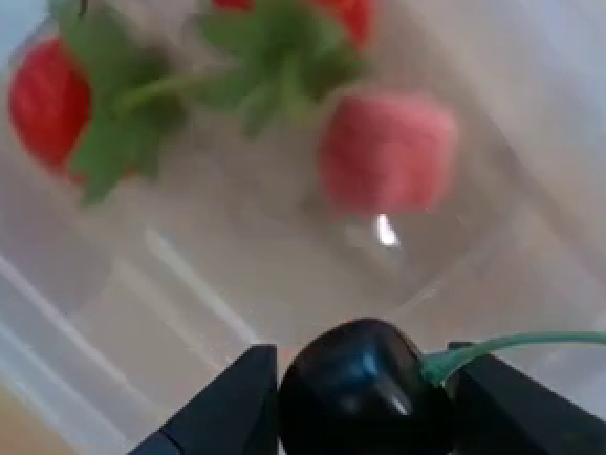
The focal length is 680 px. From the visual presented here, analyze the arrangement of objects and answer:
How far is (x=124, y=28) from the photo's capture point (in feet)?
0.508

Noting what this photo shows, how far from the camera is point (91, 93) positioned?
0.156 meters

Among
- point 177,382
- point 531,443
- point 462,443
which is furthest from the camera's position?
point 177,382

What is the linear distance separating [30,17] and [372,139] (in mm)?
83

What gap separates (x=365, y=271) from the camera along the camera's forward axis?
172 millimetres

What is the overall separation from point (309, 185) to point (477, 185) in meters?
0.040

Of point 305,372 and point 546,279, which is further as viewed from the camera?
point 546,279

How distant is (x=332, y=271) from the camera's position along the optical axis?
17.2 cm

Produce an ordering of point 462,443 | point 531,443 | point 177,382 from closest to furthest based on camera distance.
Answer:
point 531,443 < point 462,443 < point 177,382

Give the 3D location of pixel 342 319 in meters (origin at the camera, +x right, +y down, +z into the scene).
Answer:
(0.010, 0.024, 0.176)

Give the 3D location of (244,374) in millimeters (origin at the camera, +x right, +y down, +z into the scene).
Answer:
(-8, 20, 93)

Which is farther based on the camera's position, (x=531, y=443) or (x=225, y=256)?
(x=225, y=256)

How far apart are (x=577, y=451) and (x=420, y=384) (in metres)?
0.028

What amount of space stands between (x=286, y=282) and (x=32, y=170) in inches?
2.69

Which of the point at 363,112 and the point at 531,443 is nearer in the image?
the point at 531,443

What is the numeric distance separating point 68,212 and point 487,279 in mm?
106

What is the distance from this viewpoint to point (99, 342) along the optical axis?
0.591ft

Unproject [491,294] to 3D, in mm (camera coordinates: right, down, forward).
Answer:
(48, 17, 172)

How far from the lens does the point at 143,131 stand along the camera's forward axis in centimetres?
15.8

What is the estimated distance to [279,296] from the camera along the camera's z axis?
17.5cm

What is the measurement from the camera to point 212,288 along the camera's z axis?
175 mm

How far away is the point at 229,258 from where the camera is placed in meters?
0.173
